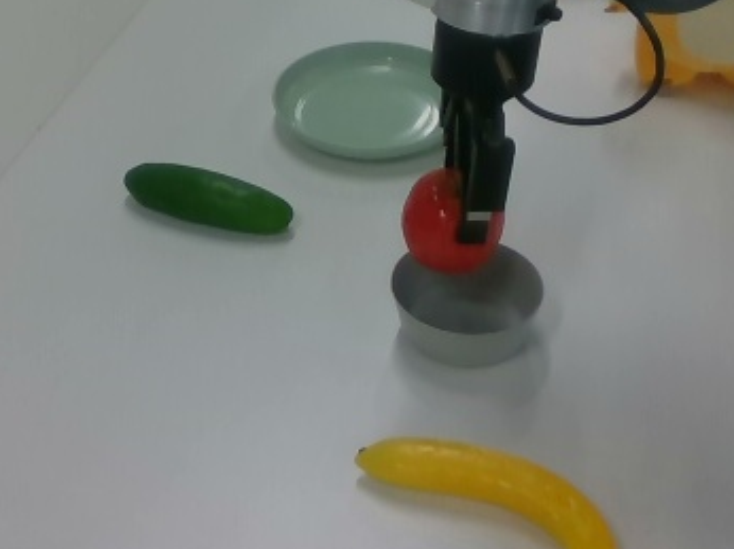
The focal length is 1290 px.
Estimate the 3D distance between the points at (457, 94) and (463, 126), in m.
0.033
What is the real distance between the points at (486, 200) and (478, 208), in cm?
0.9
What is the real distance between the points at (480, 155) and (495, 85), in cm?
5.0
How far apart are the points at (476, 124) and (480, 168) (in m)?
0.035
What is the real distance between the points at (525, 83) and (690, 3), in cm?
15.8
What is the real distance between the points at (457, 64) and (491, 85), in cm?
2.8
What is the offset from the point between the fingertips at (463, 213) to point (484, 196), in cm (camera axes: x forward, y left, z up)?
-7.6, -0.1, 1.4
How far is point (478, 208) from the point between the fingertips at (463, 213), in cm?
8.2
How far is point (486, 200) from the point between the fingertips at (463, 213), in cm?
8.3
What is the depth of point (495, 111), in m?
0.913
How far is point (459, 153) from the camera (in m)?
0.939
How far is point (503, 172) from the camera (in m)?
0.905
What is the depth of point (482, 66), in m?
0.896
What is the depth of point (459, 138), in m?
0.939
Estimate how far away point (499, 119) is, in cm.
91.6
